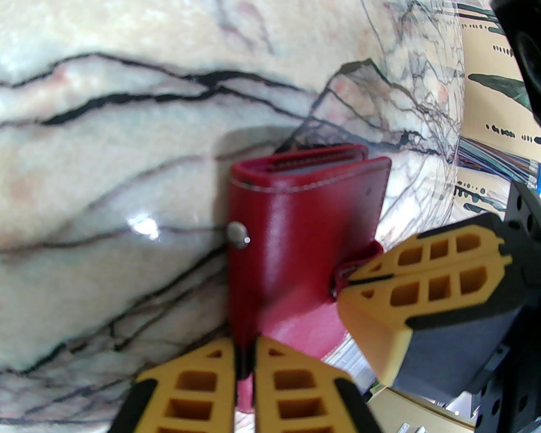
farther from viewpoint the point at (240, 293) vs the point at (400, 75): point at (400, 75)
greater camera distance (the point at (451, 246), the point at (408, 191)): point at (408, 191)
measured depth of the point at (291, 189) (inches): 3
